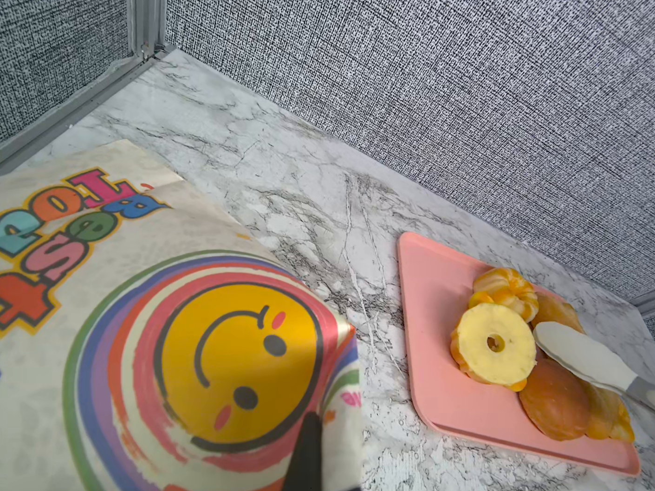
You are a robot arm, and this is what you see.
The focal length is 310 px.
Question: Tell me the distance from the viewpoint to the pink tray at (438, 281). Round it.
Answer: It's roughly 48cm from the lens.

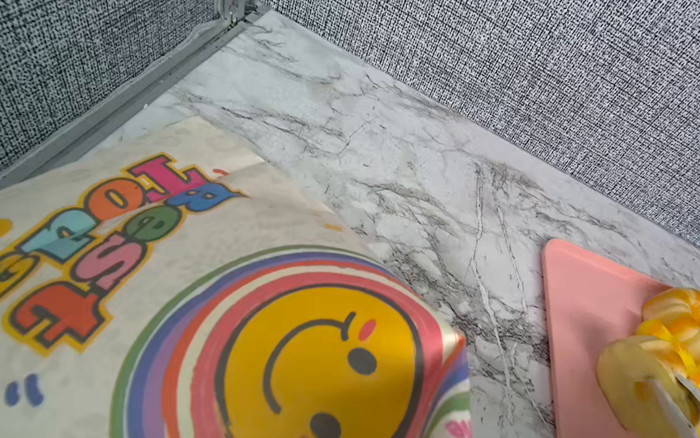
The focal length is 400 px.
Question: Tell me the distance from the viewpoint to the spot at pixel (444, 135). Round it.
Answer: It's roughly 53cm from the lens.

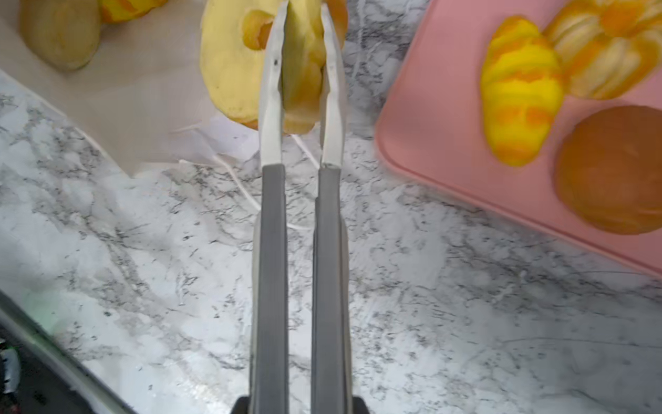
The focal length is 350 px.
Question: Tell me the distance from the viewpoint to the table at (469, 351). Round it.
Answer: It's roughly 28cm from the lens.

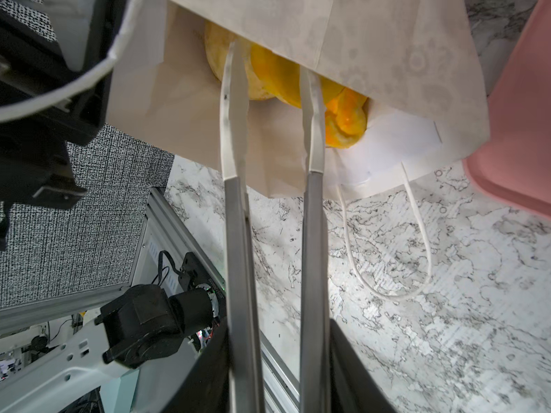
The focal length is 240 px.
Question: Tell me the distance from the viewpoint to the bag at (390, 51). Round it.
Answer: It's roughly 12cm from the lens.

